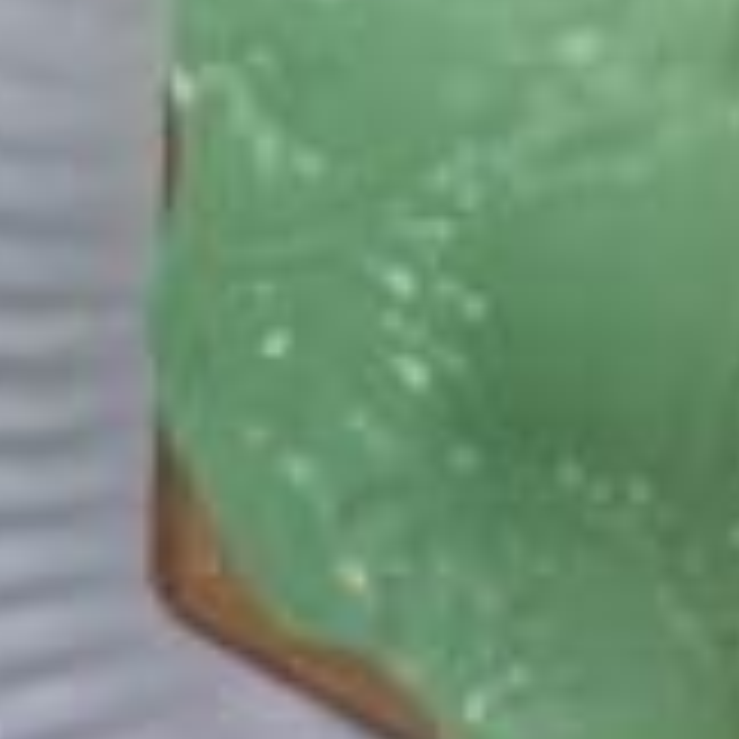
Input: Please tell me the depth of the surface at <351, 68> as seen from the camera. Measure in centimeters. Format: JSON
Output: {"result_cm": 9.4}
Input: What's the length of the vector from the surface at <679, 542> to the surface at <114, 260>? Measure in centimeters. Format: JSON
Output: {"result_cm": 7.2}
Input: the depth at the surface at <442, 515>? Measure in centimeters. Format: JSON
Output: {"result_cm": 10.0}
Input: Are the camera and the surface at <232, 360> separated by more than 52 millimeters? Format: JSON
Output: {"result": true}
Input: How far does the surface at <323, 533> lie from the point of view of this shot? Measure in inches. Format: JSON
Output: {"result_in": 4.2}
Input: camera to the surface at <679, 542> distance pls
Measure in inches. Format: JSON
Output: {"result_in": 3.5}
